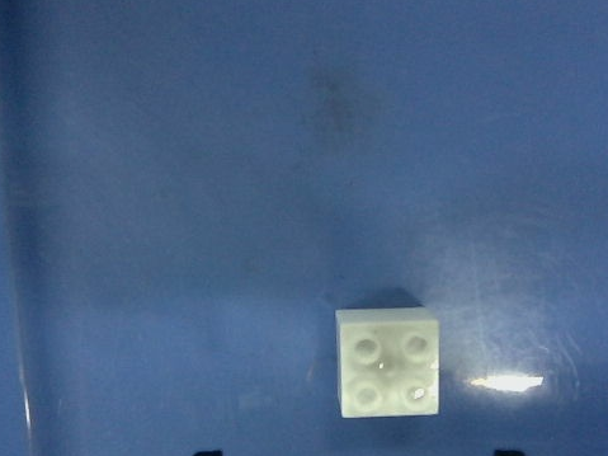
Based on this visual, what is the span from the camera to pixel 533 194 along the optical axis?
200mm

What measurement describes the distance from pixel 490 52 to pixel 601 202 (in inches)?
2.53

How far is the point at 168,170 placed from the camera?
0.644ft

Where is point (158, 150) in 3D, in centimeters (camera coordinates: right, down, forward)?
(-4.8, -2.5, 19.6)

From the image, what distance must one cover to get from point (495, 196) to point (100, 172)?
132 millimetres

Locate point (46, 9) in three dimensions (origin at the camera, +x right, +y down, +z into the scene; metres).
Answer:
(-0.081, -0.069, 0.190)

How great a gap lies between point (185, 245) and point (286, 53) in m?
0.071

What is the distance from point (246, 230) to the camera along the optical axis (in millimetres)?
199

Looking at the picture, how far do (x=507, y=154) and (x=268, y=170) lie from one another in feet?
0.264

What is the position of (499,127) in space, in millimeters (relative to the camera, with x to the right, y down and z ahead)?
(65, -33, 196)

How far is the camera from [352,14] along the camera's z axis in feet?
0.628

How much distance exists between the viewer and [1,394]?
0.196 meters

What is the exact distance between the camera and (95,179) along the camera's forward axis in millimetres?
197

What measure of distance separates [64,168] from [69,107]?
2.0 centimetres

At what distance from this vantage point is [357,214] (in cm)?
19.9

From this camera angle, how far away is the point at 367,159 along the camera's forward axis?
19.7 centimetres

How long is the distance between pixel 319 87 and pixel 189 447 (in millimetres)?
134

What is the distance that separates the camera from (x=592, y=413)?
0.693ft
